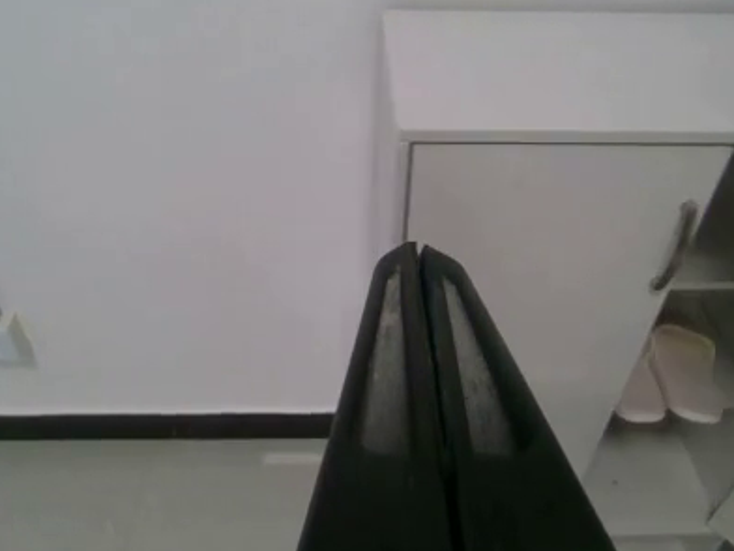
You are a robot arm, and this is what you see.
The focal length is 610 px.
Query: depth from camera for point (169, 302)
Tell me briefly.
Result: About 38.3 inches.
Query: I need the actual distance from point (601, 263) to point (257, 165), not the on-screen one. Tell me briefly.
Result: Looks like 18.2 inches.
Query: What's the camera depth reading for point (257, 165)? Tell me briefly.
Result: It's about 32.2 inches away.
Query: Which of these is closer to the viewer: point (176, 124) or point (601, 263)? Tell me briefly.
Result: Point (601, 263) is the nearer one.
